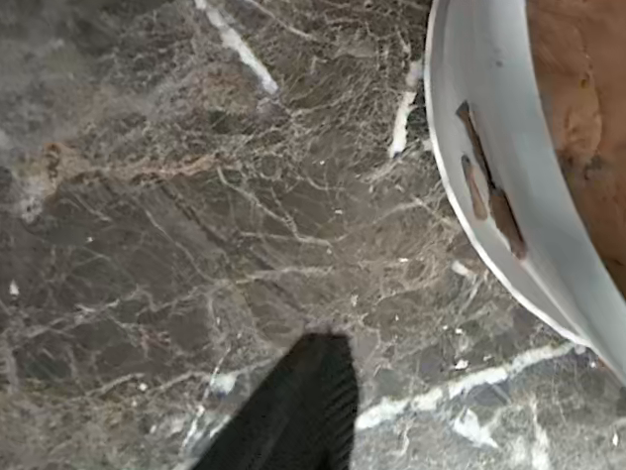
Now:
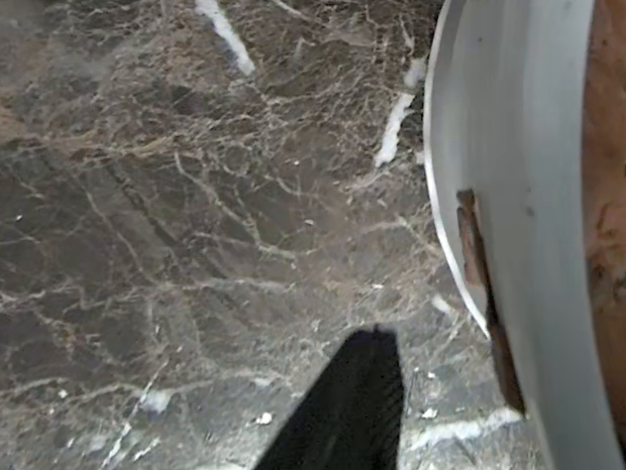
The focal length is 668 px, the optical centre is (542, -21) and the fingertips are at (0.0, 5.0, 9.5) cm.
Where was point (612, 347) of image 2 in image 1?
[586, 211]
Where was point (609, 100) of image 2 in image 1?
[565, 37]
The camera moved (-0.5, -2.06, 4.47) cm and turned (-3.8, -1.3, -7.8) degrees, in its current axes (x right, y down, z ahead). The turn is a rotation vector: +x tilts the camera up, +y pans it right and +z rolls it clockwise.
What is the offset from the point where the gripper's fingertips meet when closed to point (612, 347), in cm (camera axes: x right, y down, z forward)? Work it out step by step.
Match in image 1: (586, 211)
Lens distortion: small
Without the rotation = (586, 211) rotated by (3.8, 1.3, 7.8) degrees = (572, 168)
Disparity in y = 168 − 347 = -179 px
Pixels from centre = 168 − (-21) = 189 px
Depth = (focal length × move down − pixels from centre × move ahead) / disparity = (668 × (-2.06) − 189 × 4.47) / (-179) = (-1376.08 − 844.83) / (-179) = -2220.91 / (-179) = 12.4 cm
Right of the camera ≈ 1.3 cm
Down from the camera ≈ 6.4 cm
Offset = (right, down, depth) − fingertips = (1.3, 6.4, 12.4) − (0.0, 5.0, 9.5) = (1.3, 1.4, 2.9) cm
Between the fingers? no
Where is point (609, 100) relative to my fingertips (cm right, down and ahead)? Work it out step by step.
Match in image 1: (565, 37)
Lens distortion: small
Without the rotation = (565, 37) rotated by (3.8, 1.3, 7.8) degrees = (575, -4)
Disparity in y = -4 − 100 = -104 px
Pixels from centre = -4 − (-21) = 17 px
Depth = (focal length × move down − pixels from centre × move ahead) / disparity = (668 × (-2.06) − 17 × 4.47) / (-104) = (-1376.08 − 75.99) / (-104) = -1452.07 / (-104) = 14.0 cm
Right of the camera = (x − centre x) × depth / focal length = (609 − 542) × 14.0 / 668 = 1.4 cm
Down from the camera = (y − centre y) × depth / focal length = (100 − (-21)) × 14.0 / 668 = 2.5 cm
Offset = (right, down, depth) − fingertips = (1.4, 2.5, 14.0) − (0.0, 5.0, 9.5) = (1.4, -2.5, 4.5) cm
Between the fingers? no
